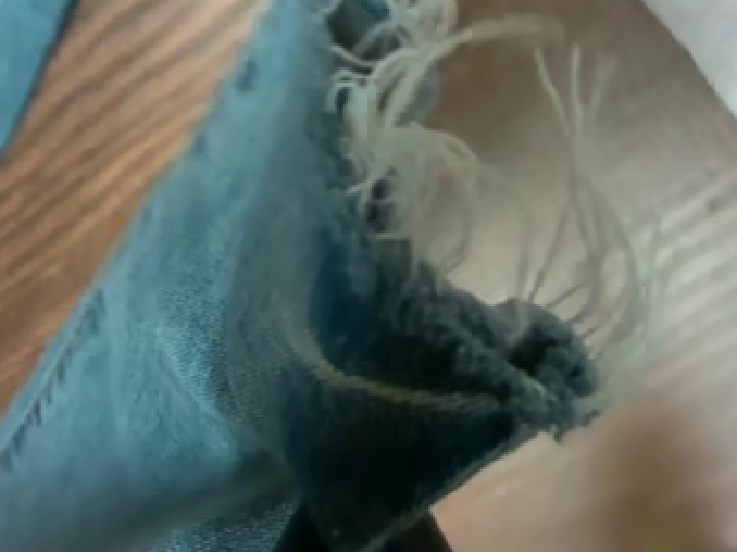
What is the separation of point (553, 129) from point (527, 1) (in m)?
0.040

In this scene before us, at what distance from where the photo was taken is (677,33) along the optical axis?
0.198 m

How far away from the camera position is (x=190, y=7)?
0.697 feet

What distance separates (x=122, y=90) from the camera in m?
0.229

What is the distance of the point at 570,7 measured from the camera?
0.656ft

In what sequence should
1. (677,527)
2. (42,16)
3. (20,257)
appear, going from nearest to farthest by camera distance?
1. (42,16)
2. (20,257)
3. (677,527)

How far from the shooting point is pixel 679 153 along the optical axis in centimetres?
21.8

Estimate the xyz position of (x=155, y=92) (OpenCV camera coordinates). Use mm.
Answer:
(-70, -60, 228)

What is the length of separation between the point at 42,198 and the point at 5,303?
0.178ft

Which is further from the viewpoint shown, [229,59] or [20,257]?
[20,257]

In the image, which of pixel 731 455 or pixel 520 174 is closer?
pixel 520 174

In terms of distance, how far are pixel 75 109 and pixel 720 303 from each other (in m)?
0.229

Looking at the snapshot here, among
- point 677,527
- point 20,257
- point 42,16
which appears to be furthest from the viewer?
point 677,527

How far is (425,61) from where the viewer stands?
20.9 centimetres

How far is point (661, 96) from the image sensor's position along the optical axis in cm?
21.0

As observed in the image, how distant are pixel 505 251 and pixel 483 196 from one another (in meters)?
0.022

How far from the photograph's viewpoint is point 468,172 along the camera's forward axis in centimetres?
22.9

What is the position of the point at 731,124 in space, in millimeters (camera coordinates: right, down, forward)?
(110, -46, 212)

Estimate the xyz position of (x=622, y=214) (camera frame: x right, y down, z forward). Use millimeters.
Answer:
(83, -20, 230)

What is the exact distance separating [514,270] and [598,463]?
0.316 ft

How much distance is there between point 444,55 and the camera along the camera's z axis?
0.210 metres

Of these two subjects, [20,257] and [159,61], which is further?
[20,257]

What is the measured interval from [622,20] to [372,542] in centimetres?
17.6
